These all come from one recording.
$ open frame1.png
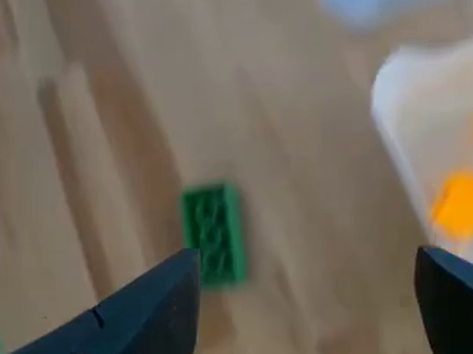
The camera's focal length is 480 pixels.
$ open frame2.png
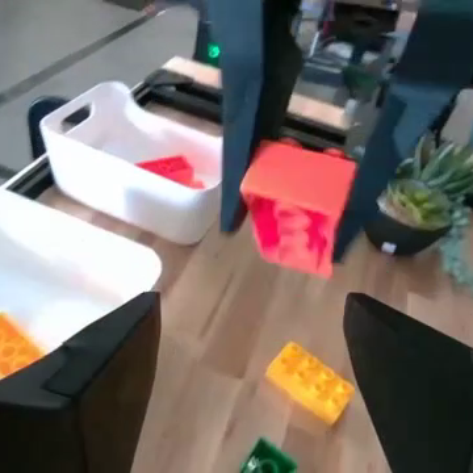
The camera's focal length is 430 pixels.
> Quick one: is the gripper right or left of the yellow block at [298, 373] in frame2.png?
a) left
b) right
a)
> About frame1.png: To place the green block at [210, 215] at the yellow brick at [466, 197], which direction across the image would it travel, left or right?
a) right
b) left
a)
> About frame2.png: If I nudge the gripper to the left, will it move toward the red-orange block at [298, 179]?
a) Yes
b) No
b)
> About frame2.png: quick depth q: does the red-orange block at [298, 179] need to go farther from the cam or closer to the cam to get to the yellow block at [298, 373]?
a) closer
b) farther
b)
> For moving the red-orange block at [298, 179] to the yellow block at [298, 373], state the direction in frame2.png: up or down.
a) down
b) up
a)
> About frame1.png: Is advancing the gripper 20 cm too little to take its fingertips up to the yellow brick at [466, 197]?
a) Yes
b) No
b)
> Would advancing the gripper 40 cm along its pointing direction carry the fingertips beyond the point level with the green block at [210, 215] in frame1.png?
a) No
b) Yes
b)
